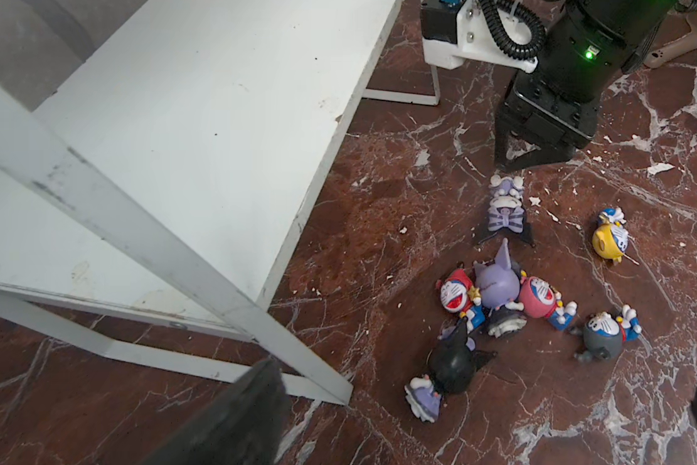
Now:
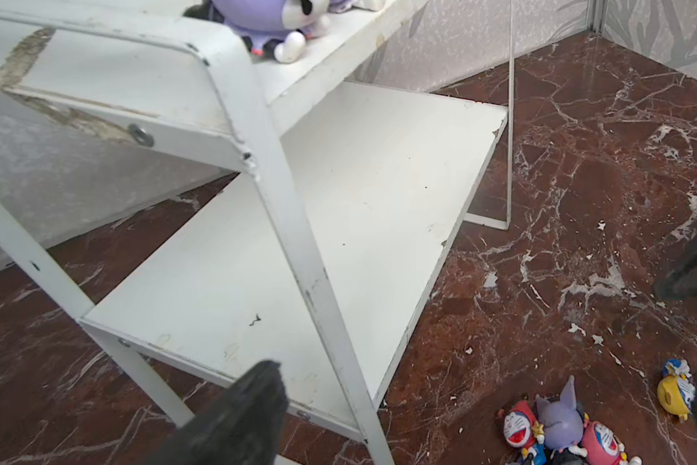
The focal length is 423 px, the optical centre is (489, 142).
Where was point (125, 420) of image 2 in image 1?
[30, 353]
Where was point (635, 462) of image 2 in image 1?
[570, 306]
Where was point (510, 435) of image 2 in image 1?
[448, 302]
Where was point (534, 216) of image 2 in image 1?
[466, 88]
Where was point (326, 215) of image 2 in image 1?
[193, 104]
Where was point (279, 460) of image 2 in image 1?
[210, 363]
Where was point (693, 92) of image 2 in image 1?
out of view
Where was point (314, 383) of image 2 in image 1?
[186, 291]
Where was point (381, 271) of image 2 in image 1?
[263, 159]
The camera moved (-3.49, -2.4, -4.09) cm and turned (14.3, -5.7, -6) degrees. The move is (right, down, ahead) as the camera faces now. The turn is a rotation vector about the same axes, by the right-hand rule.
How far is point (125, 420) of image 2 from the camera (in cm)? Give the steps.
Match in image 1: (30, 353)
Lens distortion: small, but non-square pixels can throw off triangulation
Estimated depth ≈ 36.9 cm
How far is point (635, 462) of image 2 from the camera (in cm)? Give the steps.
Match in image 1: (570, 306)
Lens distortion: small, but non-square pixels can throw off triangulation
Estimated depth ≈ 32.7 cm
